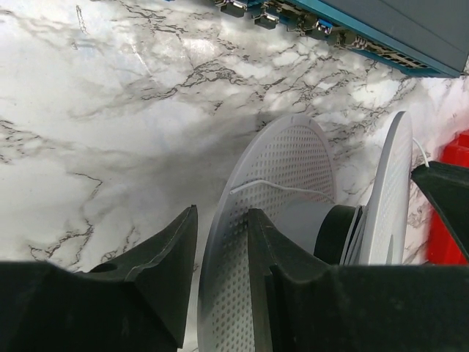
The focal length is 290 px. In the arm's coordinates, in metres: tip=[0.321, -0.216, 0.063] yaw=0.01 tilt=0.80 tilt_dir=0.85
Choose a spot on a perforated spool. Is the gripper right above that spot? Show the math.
Perforated spool: at (289, 155)
Where the gripper would land: (224, 215)
Offset right in the picture ≈ 0.057 m
Offset up in the picture ≈ 0.021 m
Picture right, in the arm's axes = (cos(yaw), sin(yaw)) = (cos(0.01), sin(0.01)) = (1.000, 0.010)
Picture up, in the arm's axes = (-sin(yaw), cos(yaw)) = (-0.010, 1.000)
Move = offset right * picture right + offset up * picture up = 0.057 * (1.000, 0.010) + 0.021 * (-0.010, 1.000) = (0.057, 0.022) m
Target = tip + move = (0.321, -0.216) + (0.057, 0.022) = (0.378, -0.194) m
Distance to move = sqrt(0.057^2 + 0.022^2) = 0.061 m
Lined up (within 0.02 m)? 0.061 >= 0.02, so no
